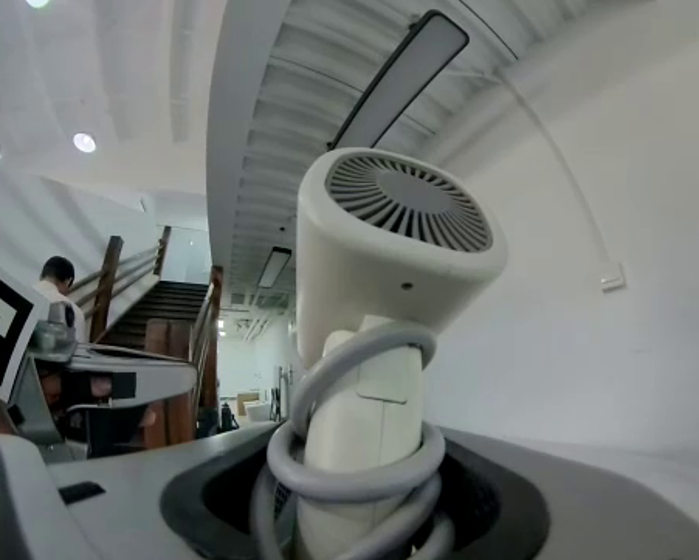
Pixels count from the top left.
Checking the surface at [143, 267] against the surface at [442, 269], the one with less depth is the surface at [442, 269].
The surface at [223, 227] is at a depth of 7 feet.
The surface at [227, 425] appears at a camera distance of 10 feet.
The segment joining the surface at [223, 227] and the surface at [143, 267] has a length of 9 feet.
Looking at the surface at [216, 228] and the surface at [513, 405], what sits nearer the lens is the surface at [513, 405].
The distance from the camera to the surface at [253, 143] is 5 feet.
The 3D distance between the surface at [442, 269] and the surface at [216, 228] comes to 8 feet.
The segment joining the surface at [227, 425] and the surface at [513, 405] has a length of 13 feet.
